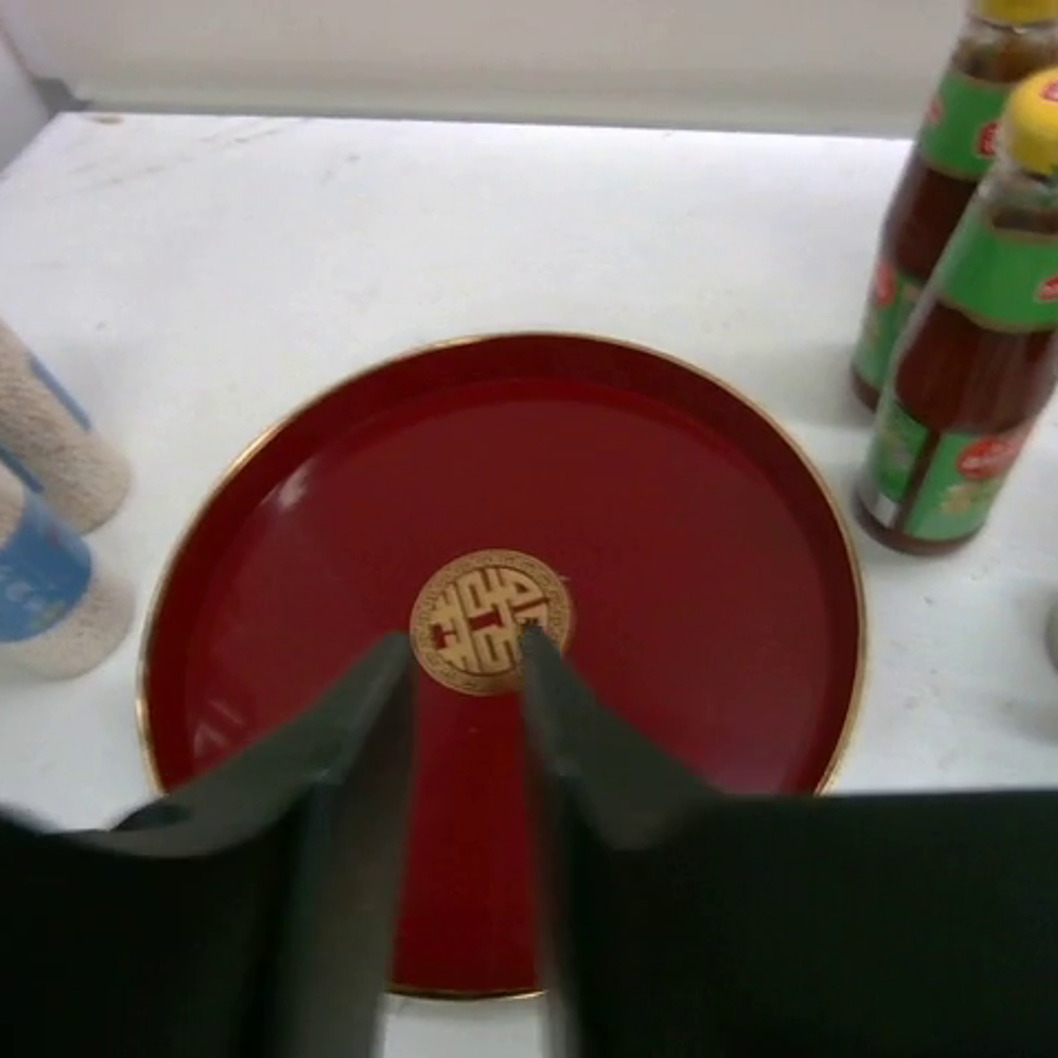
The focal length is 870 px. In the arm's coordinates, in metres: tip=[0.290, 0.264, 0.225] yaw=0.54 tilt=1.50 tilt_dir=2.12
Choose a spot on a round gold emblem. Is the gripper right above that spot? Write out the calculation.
Round gold emblem: at (472, 607)
Going straight down, the gripper lands at: (595, 915)
Gap right in the picture ≈ -0.044 m
Gap up in the picture ≈ 0.129 m
Picture right, in the arm's axes = (cos(yaw), sin(yaw)) = (cos(0.54), sin(0.54)) = (0.858, 0.514)
Picture up, in the arm's axes = (-sin(yaw), cos(yaw)) = (-0.514, 0.858)
Move = gap right · picture right + gap up · picture up = -0.044 · (0.858, 0.514) + 0.129 · (-0.514, 0.858) = (-0.104, 0.088) m
New position = tip + move = (0.290, 0.264) + (-0.104, 0.088) = (0.186, 0.352) m
Distance to move = √((-0.104)² + 0.088²) = 0.136 m
Lined up (within 0.02 m)? 0.136 ≥ 0.02, so no
